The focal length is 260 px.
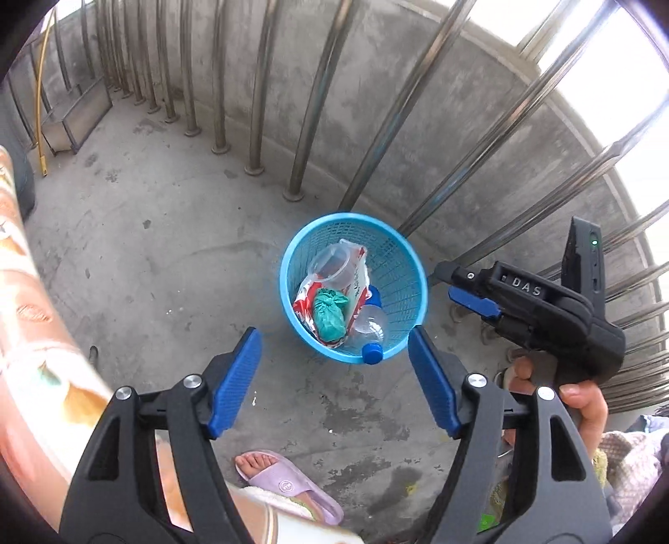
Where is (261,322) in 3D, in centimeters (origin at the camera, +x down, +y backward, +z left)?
(12.7, -55.5, 16.7)

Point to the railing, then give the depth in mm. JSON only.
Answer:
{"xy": [310, 126], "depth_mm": 476}

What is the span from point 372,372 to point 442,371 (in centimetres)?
54.2

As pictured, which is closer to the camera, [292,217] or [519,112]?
[519,112]

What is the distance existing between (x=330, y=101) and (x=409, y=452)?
91.5 cm

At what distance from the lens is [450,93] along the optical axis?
15.27 inches

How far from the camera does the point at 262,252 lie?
616 millimetres

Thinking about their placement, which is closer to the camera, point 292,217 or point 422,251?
point 292,217

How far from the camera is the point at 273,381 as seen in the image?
51.2 centimetres

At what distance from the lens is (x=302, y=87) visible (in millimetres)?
545

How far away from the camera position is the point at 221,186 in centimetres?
65.3

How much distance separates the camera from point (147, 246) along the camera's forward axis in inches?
21.04

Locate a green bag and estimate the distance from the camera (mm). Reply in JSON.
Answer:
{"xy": [330, 314], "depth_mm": 406}

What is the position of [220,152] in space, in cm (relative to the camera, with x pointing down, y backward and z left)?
(-35.4, -68.9, 35.7)

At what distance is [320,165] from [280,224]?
0.764 feet

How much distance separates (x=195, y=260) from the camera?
561 millimetres

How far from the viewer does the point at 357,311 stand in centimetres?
40.7

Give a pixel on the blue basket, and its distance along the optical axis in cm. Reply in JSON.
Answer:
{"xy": [412, 301], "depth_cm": 45.5}

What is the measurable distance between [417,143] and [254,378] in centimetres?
64.4

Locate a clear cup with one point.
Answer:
(333, 266)

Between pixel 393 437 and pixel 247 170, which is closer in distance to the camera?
pixel 393 437
